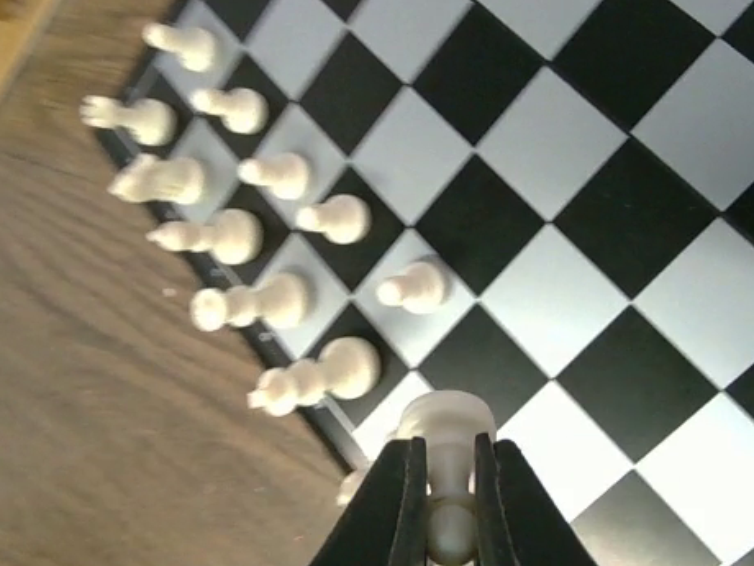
(1) How wide is the white pawn seen at <341, 217>, so I know how far to open the claw (centimetres)? Leave out the unit.
Solution: 1.4
(2) How far does the camera sit from the cream-white pawn seen at <284, 173> (centimetres)? Leave out the unit.
Solution: 21.1
(3) Which of the two, the white pawn seen at <341, 217> or the board, is further from the camera?
Solution: white pawn
